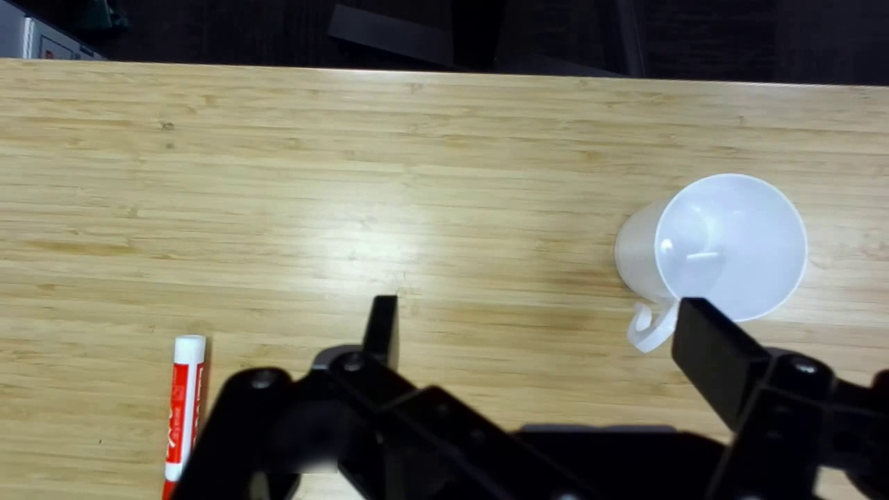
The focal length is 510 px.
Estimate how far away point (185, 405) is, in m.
0.336
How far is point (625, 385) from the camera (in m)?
0.332
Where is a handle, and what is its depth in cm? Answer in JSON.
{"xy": [646, 334], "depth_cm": 26.9}
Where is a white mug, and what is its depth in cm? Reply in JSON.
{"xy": [711, 245], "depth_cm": 29.5}
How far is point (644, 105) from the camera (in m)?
0.336
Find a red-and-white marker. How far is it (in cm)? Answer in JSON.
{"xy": [189, 348], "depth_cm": 33.8}
